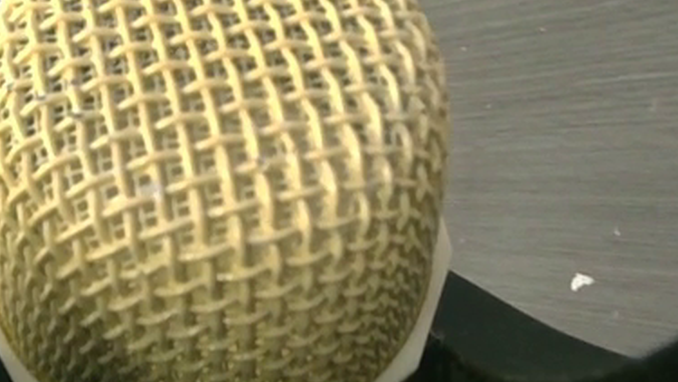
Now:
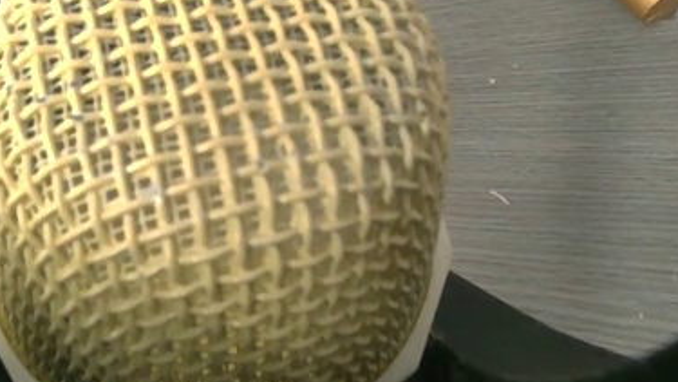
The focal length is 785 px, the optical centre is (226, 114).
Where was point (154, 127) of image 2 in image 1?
moved
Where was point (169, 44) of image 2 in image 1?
moved
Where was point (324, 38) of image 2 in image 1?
moved
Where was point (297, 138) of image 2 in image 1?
moved
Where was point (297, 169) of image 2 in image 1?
moved
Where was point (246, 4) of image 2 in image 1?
moved
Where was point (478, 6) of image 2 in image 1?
out of view
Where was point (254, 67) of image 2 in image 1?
moved
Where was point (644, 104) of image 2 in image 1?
out of view
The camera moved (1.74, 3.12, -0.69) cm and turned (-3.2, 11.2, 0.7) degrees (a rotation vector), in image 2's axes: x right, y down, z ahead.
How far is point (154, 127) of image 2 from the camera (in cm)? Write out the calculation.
Same point in image 1: it moved, so can't triangulate
Estimated depth ≈ 7.3 cm
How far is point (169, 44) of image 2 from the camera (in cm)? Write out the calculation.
Same point in image 1: it moved, so can't triangulate
Estimated depth ≈ 7.6 cm
